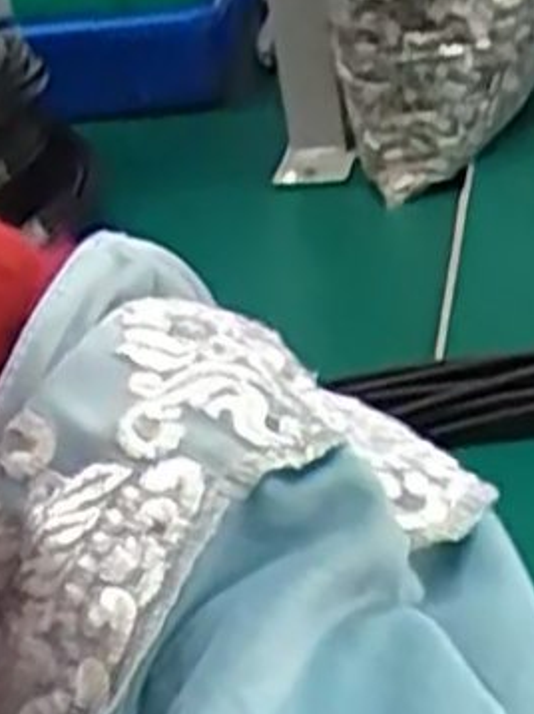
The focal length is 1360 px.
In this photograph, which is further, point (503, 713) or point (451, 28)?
point (451, 28)

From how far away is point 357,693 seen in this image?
0.243m

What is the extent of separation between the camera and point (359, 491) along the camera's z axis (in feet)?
0.915

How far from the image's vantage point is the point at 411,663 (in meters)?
0.247

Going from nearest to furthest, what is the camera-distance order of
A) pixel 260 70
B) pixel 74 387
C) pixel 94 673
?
pixel 94 673 < pixel 74 387 < pixel 260 70

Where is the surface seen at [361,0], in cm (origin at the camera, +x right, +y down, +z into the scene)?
(4.5, -17.0, 64.5)

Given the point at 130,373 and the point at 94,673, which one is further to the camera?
the point at 130,373

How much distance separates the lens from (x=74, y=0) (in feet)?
2.572

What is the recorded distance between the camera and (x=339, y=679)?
0.248 m

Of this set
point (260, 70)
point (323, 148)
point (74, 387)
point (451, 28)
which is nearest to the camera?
point (74, 387)

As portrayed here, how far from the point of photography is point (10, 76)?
69.9cm

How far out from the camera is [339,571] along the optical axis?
0.264 metres

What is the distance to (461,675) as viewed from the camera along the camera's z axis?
24.2 cm

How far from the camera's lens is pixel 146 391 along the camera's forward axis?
0.305 metres

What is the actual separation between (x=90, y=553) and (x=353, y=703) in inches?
2.60

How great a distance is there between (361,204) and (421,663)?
0.461 metres

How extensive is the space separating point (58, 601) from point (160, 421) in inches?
1.67

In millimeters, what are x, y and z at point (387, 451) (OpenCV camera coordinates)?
(26, 21, 298)

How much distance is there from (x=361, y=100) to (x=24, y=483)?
0.431m

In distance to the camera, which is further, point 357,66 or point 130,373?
point 357,66

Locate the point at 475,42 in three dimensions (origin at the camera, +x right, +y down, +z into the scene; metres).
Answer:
(0.099, -0.150, 0.643)

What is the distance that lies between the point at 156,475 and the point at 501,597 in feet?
0.243
